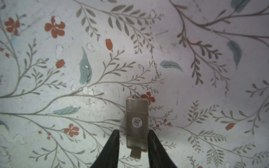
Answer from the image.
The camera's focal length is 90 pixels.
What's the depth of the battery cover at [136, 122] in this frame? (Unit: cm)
9.5 cm.
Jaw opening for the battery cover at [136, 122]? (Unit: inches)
0.9 in.
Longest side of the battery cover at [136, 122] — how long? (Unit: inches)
2.2 in.
